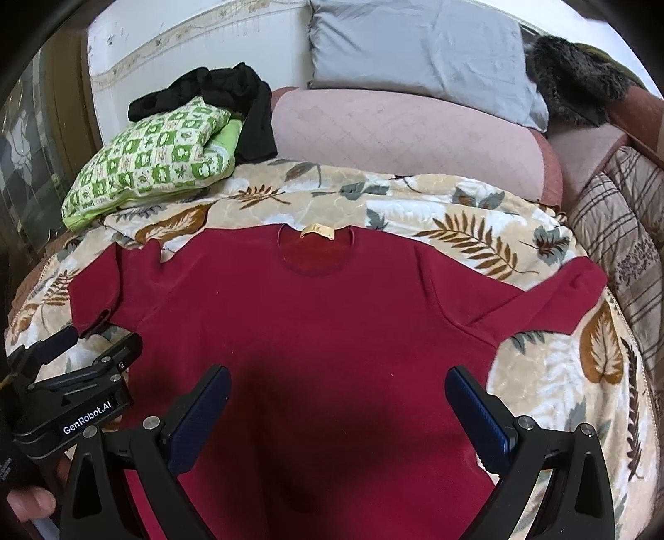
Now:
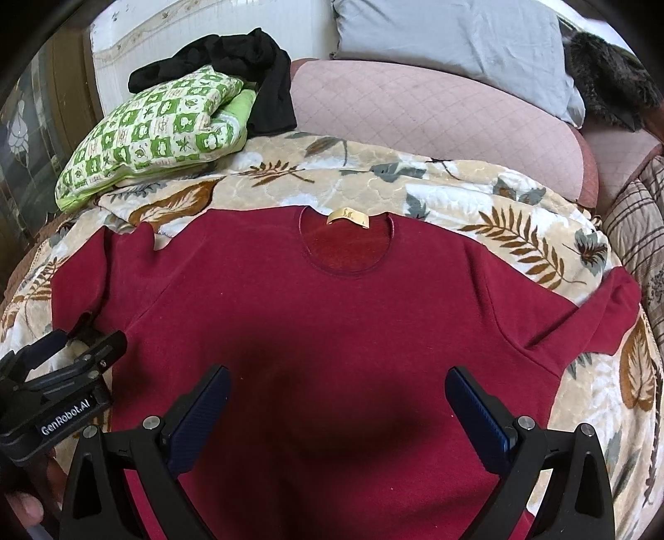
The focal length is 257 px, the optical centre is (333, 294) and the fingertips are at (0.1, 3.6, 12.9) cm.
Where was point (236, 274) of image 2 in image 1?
[229, 281]
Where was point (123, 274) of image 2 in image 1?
[134, 282]
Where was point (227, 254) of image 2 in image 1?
[221, 264]
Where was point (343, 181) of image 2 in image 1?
[314, 202]
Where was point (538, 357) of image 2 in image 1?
[476, 332]
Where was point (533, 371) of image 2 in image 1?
[469, 343]
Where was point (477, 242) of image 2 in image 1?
[427, 244]
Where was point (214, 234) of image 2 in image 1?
[210, 248]
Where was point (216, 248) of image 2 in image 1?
[211, 260]
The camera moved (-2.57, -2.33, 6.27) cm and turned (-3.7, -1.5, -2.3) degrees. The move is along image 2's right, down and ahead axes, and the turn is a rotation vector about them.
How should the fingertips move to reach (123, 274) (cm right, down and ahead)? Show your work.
Same point in image 1: (134, 282)
Lens distortion: too large to triangulate
Estimated depth: about 19.5 cm
Right of the camera: about -21.5 cm
Down from the camera: about -2.1 cm
From the fingertips = (right, down, depth) - fingertips = (-21.5, -2.1, 19.5) - (0.1, 3.6, 12.9) = (-21.6, -5.7, 6.6) cm
Between the fingers? no
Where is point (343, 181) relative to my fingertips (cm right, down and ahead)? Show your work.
Same point in image 1: (314, 202)
Lens distortion: too large to triangulate
Estimated depth: about 30.4 cm
Right of the camera: about 1.3 cm
Down from the camera: about -14.4 cm
From the fingertips = (right, down, depth) - fingertips = (1.3, -14.4, 30.4) - (0.1, 3.6, 12.9) = (1.2, -18.0, 17.5) cm
Between the fingers? no
